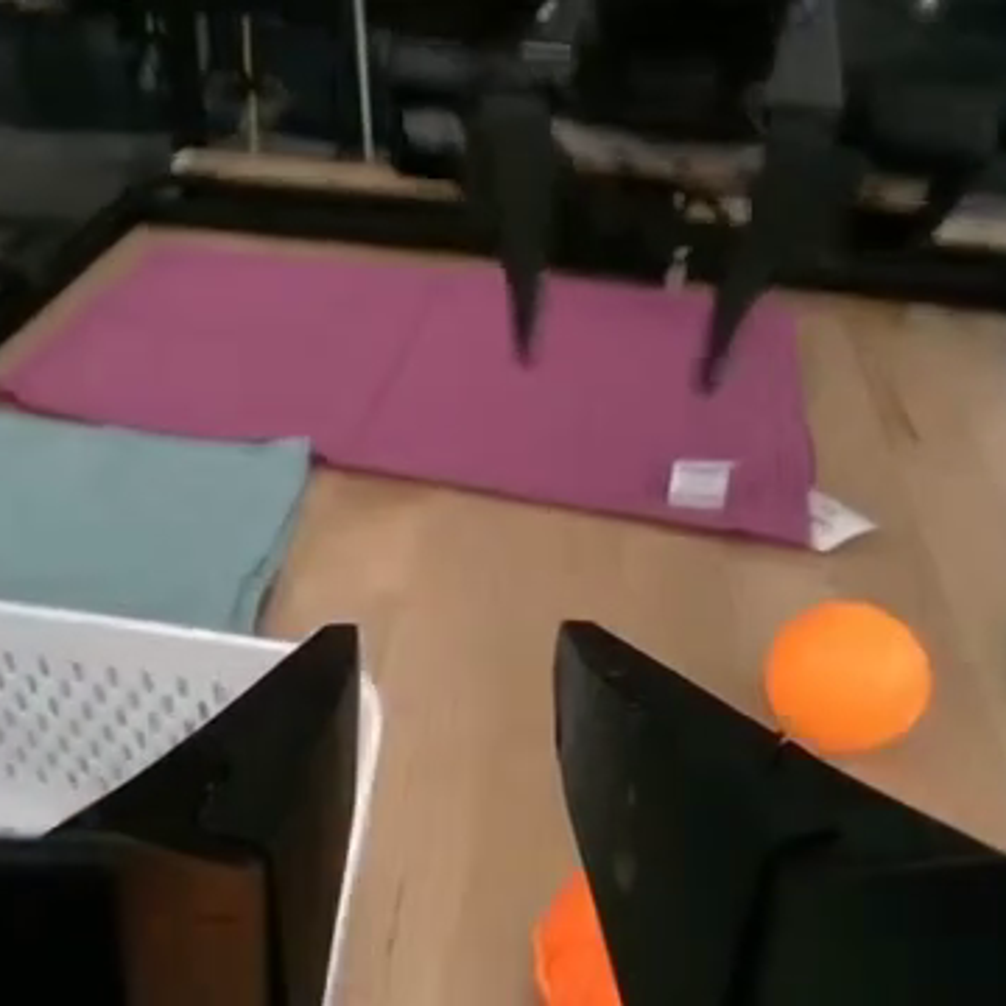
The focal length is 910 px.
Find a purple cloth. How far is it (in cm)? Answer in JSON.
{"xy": [336, 350], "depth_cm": 55.7}
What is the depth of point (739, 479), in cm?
45.4
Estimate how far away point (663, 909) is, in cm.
7.5
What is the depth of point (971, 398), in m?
0.530
